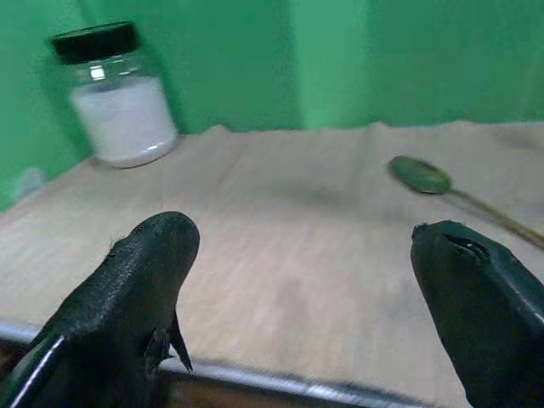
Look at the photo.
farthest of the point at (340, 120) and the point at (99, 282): The point at (340, 120).
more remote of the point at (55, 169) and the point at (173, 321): The point at (55, 169).
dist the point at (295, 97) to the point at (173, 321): 15 in.
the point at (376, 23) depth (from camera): 14 in.
